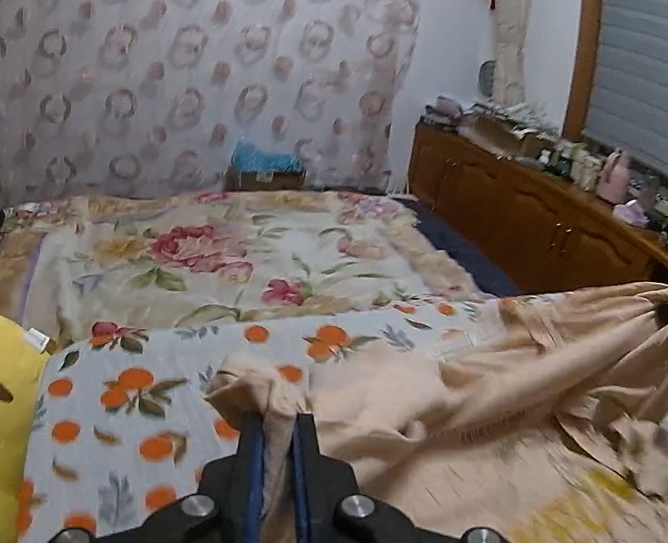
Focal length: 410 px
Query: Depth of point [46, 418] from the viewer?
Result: Approximately 210mm
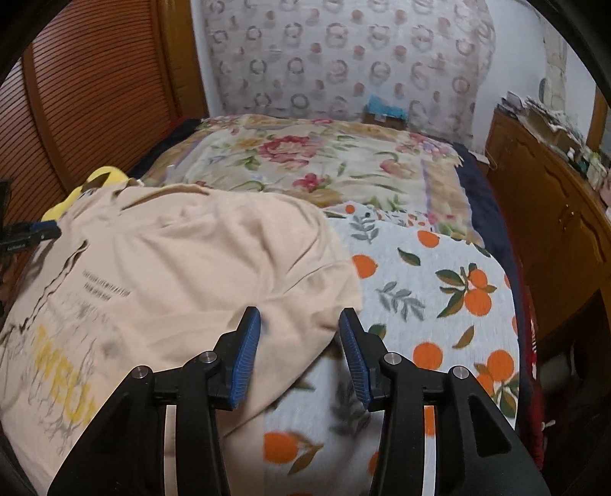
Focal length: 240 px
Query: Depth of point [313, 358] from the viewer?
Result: Approximately 122mm
